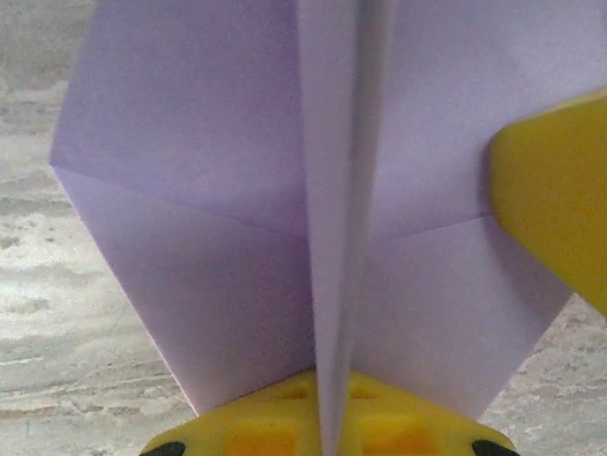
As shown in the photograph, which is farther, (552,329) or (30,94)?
(552,329)

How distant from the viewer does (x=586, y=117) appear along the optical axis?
0.05m

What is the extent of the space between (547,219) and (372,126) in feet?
0.11

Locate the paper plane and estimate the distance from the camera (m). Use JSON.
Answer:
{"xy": [204, 167], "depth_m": 0.078}

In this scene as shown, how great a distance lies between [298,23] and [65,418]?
3.38 inches

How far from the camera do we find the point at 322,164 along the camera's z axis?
0.08 meters

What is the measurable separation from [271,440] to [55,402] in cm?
4.6

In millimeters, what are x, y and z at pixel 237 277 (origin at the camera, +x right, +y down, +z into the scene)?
(-12, 9, 84)

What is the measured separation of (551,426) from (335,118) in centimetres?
10.0

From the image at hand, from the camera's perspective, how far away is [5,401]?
87mm

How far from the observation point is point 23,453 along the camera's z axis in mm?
90

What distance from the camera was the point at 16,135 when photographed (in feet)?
0.24

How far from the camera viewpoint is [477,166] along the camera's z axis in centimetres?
8.3

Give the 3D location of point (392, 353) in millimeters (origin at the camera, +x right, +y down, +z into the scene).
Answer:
(18, 26, 93)

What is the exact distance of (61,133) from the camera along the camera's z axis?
2.95 inches

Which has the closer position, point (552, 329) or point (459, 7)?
point (459, 7)

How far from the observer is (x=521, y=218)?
0.07m
